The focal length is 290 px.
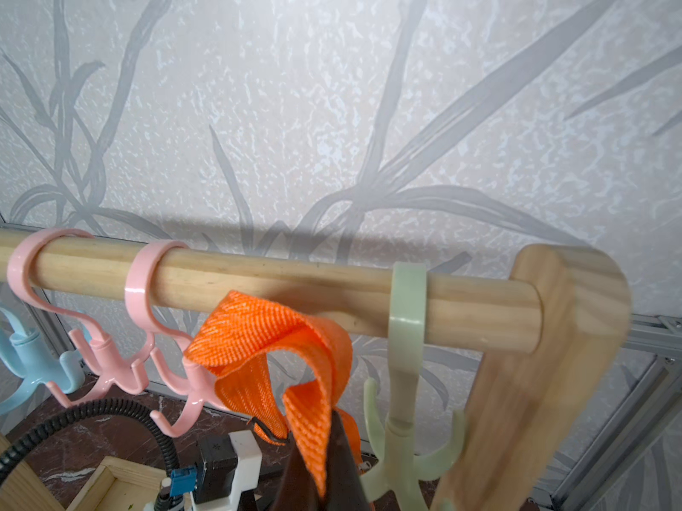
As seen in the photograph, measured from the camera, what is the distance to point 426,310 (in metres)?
0.115

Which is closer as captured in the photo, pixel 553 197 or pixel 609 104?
pixel 609 104

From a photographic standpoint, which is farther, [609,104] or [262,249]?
[262,249]

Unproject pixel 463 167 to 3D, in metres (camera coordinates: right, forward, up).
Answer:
(0.148, 0.367, 0.100)

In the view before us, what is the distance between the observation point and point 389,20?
0.313m

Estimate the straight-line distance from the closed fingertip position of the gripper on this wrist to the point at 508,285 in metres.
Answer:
0.086

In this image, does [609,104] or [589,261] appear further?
[609,104]

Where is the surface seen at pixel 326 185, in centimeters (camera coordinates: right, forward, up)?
(-2.3, 41.0, 9.3)

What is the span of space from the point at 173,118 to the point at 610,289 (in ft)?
1.622

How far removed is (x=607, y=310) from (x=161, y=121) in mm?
515

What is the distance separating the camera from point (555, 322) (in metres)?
0.104

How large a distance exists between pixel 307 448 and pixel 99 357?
19.2cm

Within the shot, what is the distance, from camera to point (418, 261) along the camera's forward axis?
437mm

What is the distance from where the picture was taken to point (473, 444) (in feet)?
0.515

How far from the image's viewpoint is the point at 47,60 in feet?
1.302

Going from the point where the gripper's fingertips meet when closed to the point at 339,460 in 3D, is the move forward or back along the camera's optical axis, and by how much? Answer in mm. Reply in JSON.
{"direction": "back", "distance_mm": 25}

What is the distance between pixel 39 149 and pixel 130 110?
0.231 m

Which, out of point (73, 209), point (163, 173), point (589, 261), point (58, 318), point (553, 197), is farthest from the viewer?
point (58, 318)

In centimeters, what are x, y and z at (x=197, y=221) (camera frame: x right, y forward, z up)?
(-25.1, 48.0, 5.5)

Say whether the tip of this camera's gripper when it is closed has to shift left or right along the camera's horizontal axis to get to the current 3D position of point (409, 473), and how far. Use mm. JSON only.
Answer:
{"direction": "right", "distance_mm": 42}

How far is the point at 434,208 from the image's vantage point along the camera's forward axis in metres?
0.396

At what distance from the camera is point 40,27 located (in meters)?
0.376

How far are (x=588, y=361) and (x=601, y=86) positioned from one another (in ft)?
1.091

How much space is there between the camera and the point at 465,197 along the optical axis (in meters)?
0.383

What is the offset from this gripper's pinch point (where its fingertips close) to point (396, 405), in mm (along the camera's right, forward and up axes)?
(32, 40, -13)

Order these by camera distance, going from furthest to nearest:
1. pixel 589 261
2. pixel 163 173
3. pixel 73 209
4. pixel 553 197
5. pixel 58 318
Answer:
pixel 58 318 → pixel 73 209 → pixel 163 173 → pixel 553 197 → pixel 589 261

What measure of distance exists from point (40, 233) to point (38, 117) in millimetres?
507
